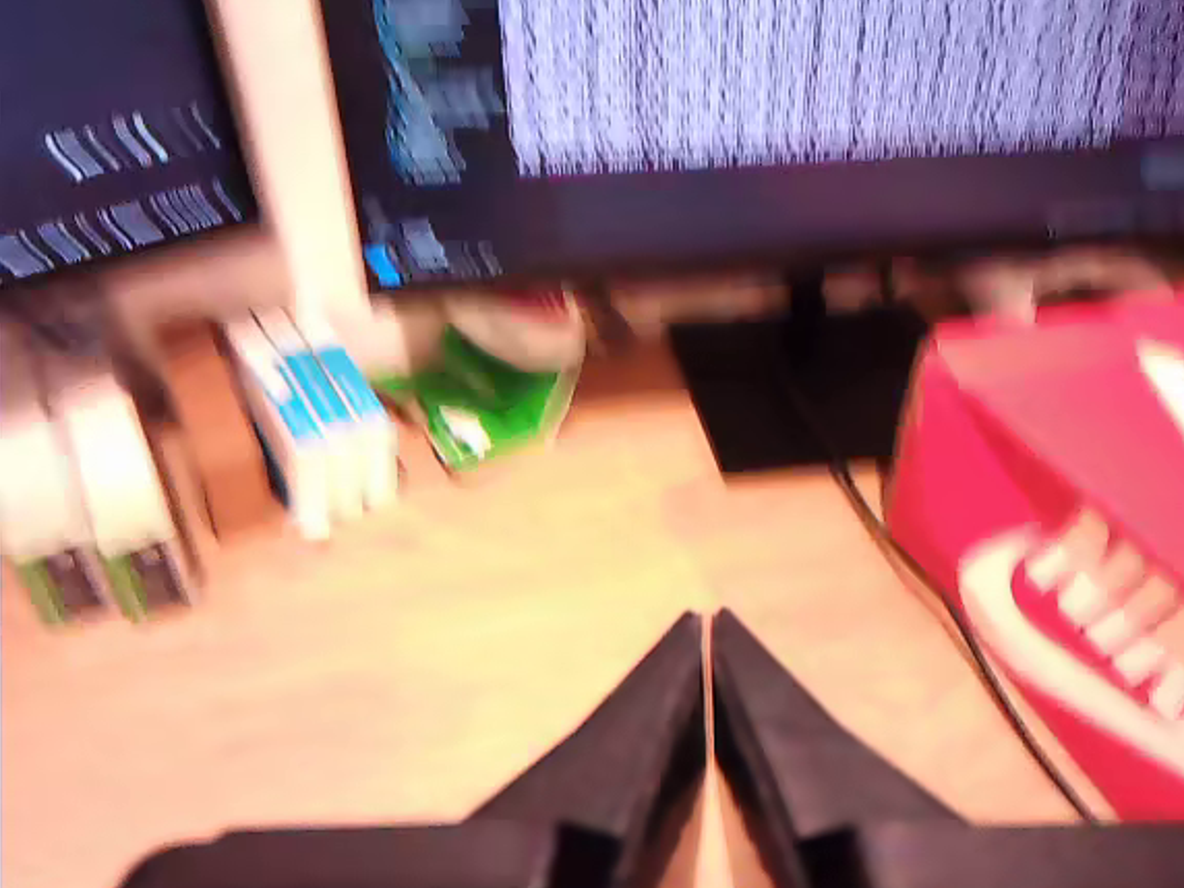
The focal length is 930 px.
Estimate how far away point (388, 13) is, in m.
0.401
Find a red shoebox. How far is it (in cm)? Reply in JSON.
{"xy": [1127, 547], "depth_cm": 35.9}
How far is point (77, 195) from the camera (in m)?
0.440
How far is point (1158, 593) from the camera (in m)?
0.351
